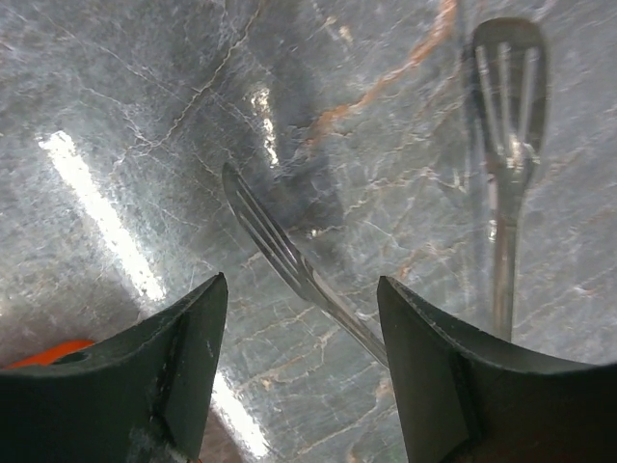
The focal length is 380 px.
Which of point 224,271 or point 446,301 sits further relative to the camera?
point 446,301

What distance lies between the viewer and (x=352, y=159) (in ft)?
0.54

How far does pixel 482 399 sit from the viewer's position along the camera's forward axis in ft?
0.21

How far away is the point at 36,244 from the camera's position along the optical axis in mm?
147

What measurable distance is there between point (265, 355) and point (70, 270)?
0.328ft

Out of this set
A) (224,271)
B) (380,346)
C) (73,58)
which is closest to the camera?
(73,58)

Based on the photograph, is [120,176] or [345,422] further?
[345,422]

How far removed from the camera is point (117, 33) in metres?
0.12

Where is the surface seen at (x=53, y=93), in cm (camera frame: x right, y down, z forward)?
(-8.7, -4.8, 12.8)

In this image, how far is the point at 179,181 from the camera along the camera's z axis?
150 mm

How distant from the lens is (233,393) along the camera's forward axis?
0.20 metres

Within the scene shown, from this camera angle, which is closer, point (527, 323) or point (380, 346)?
point (380, 346)

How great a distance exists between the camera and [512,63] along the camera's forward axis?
161 millimetres

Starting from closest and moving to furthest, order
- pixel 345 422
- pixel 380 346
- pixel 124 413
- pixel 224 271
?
pixel 124 413, pixel 224 271, pixel 380 346, pixel 345 422

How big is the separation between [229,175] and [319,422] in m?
0.16

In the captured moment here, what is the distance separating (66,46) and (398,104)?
0.404 feet

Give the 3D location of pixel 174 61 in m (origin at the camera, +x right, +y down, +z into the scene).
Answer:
(-0.047, -0.060, 0.132)

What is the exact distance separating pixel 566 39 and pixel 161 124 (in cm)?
17.4

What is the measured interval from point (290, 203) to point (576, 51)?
14.4 cm

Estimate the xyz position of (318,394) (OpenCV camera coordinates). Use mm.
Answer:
(7, 95, 219)

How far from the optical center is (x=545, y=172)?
0.19 metres

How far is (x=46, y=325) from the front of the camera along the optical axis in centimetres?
16.2

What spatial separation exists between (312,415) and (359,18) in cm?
20.9
